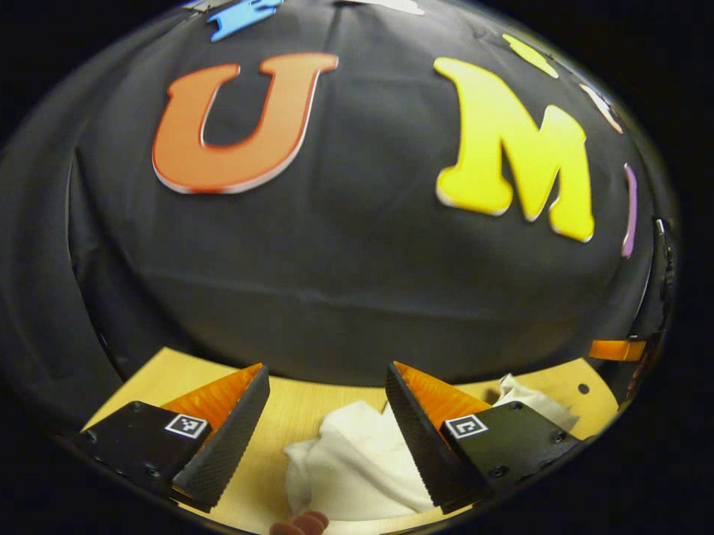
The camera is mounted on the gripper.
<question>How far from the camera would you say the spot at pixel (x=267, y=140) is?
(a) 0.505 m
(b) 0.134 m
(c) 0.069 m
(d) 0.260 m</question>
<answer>(d) 0.260 m</answer>
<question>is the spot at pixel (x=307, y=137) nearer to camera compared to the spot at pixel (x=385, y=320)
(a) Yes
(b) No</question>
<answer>(a) Yes</answer>
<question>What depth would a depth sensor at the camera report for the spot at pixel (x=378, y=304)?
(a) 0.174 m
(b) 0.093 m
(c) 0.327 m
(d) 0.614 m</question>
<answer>(c) 0.327 m</answer>
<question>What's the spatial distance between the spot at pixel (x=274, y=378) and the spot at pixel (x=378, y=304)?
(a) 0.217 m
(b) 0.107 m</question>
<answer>(a) 0.217 m</answer>
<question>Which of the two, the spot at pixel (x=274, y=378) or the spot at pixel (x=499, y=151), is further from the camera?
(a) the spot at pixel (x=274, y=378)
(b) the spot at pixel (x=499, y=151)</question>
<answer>(a) the spot at pixel (x=274, y=378)</answer>
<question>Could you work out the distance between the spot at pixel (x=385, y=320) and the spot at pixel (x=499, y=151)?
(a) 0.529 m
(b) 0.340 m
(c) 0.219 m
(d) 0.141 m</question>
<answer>(b) 0.340 m</answer>
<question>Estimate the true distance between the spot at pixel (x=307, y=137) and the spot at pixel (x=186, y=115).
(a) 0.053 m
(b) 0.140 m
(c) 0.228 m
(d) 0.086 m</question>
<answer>(c) 0.228 m</answer>
